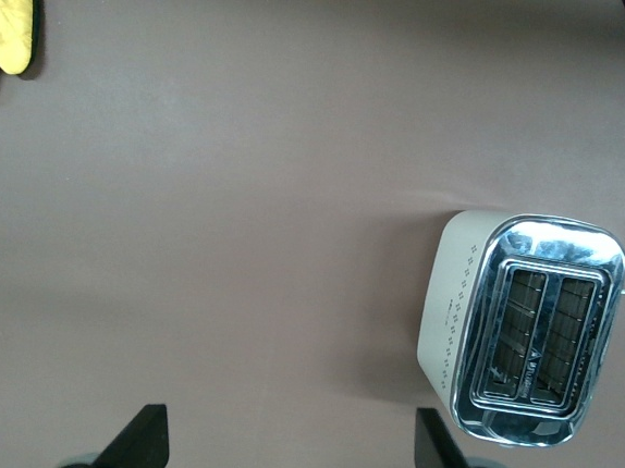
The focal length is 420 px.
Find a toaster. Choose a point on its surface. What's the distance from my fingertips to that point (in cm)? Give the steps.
Where the fingertips would meet: at (295, 416), depth ~ 16.4 cm
Toaster: at (524, 288), depth ~ 45.6 cm
Forward = object depth - fingertip depth = 45.6 - 16.4 = 29.2 cm
Right of the fingertips ~ 23.0 cm
Down from the fingertips ~ -3.1 cm
Straight-line distance = sqrt(forward**2 + right**2 + down**2) = sqrt(29.2**2 + 23.0**2 + (-3.1)**2) = 37.3 cm
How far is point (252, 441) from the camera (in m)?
0.644
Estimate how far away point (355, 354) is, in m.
0.624
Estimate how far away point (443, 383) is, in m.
0.477
